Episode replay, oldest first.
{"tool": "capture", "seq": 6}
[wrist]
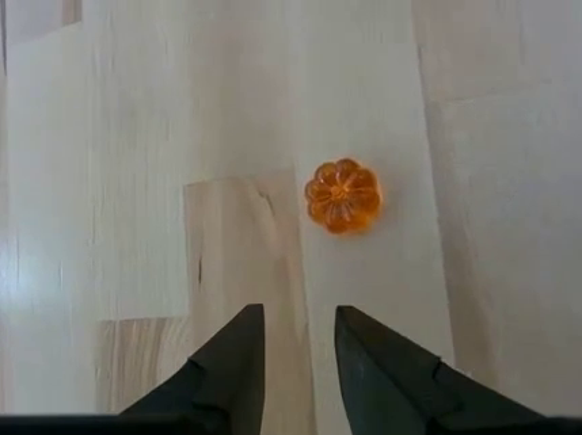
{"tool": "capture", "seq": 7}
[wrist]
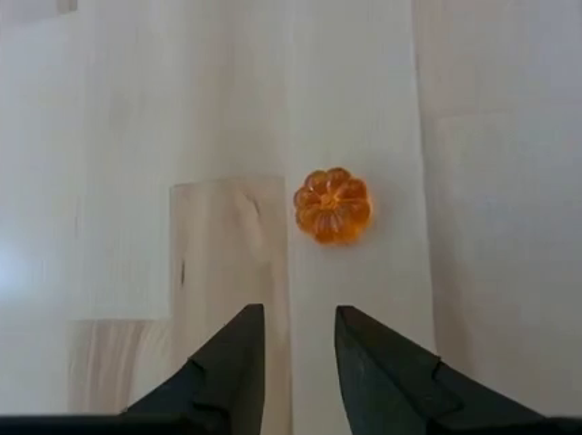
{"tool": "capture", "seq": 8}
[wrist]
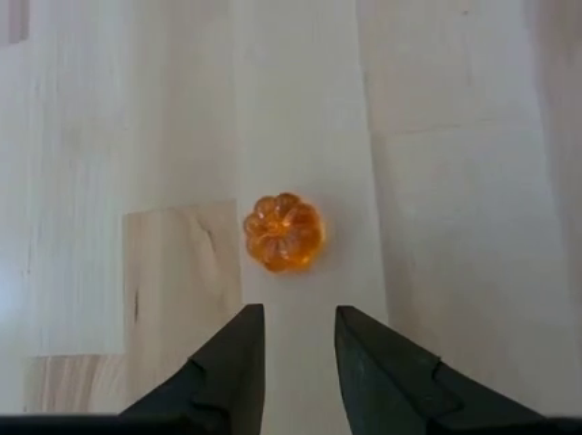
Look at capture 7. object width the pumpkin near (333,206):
2 centimeters.
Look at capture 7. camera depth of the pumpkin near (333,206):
13 centimeters.
